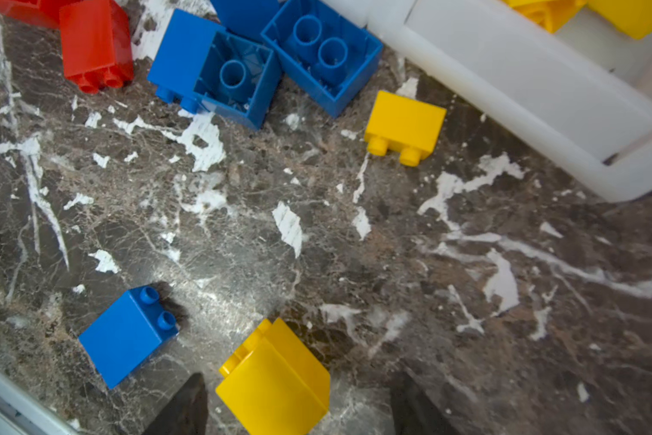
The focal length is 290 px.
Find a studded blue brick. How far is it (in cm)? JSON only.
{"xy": [134, 326], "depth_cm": 14.9}
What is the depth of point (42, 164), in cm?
17.8
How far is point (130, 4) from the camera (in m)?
0.173
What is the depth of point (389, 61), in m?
0.150
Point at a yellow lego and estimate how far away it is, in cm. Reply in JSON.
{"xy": [275, 389], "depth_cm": 12.1}
